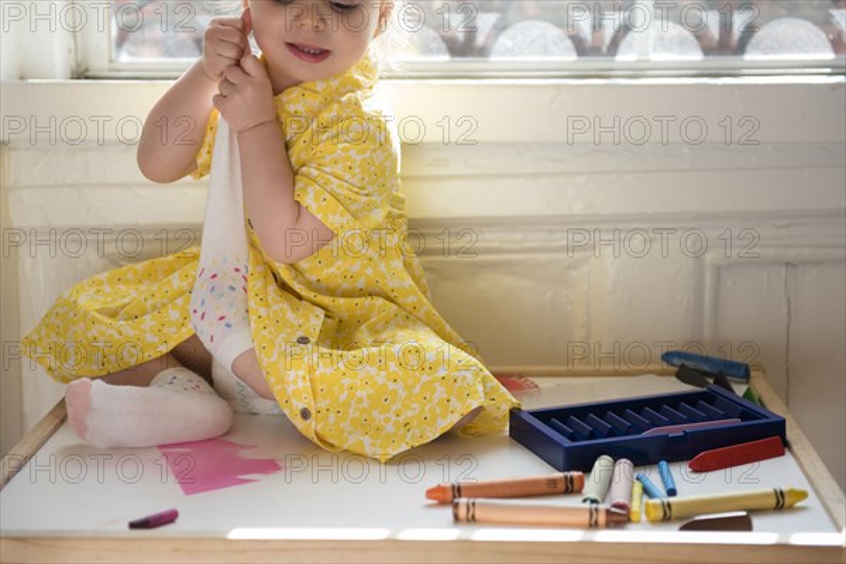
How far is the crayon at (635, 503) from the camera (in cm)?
119.5
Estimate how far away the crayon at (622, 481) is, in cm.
122.0
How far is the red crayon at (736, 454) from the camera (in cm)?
128.4
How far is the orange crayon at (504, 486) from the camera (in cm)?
121.4
